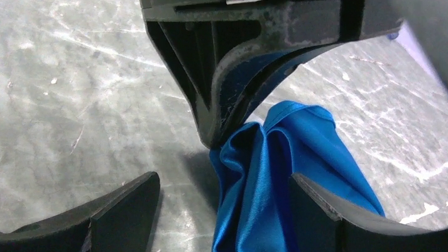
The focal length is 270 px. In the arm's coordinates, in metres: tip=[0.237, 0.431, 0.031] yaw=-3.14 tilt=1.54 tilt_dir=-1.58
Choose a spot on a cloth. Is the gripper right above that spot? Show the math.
Cloth: at (260, 217)
Where the gripper would land: (220, 182)
Error right in the image: about 0.017 m
Error up in the image: about -0.023 m
Image right, in the arm's axes = (cos(yaw), sin(yaw)) = (cos(-3.14), sin(-3.14)) = (-1.000, -0.002)
Image up, in the arm's axes = (-sin(yaw), cos(yaw)) = (0.002, -1.000)
Move = error right * image right + error up * image up = 0.017 * (-1.000, -0.002) + (-0.023) * (0.002, -1.000) = (-0.017, 0.023) m
Goal = tip + move = (0.237, 0.431) + (-0.017, 0.023) = (0.220, 0.454) m
Length of the move = sqrt((-0.017)^2 + 0.023^2) = 0.029 m
Lined up (within 0.02 m)? 0.029 >= 0.02, so no
